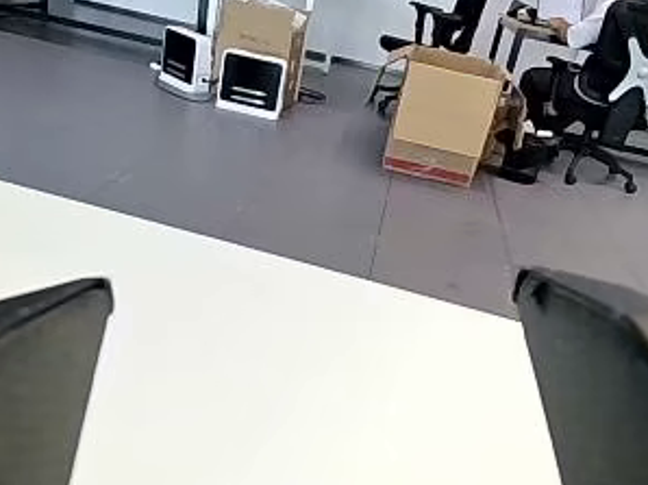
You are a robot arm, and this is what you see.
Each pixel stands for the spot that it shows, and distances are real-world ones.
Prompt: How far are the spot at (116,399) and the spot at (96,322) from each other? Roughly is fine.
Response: about 233 mm

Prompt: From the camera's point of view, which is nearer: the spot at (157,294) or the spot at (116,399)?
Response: the spot at (116,399)

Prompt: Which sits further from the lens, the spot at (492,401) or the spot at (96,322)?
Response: the spot at (492,401)

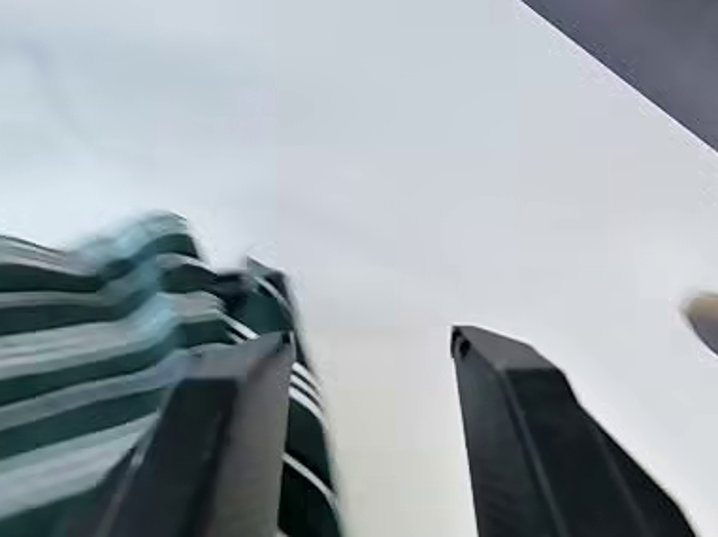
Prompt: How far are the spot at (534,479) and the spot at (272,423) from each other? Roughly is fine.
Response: about 38 mm

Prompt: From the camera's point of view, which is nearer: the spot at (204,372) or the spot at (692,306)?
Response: the spot at (204,372)

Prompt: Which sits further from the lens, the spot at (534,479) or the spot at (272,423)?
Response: the spot at (272,423)

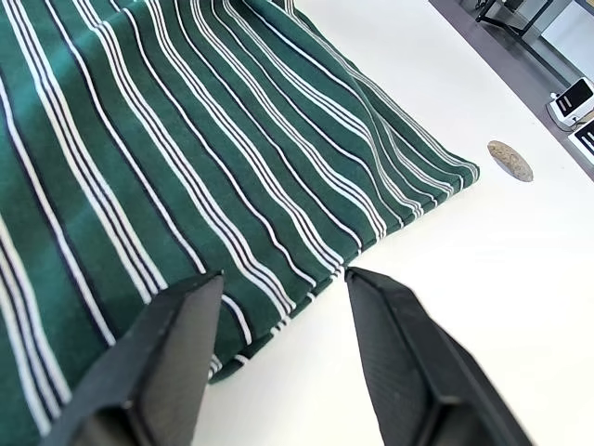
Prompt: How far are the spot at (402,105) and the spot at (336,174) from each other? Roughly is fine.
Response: about 151 mm

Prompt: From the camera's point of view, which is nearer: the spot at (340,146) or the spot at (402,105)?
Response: the spot at (340,146)

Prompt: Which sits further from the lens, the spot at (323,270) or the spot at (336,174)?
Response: the spot at (336,174)

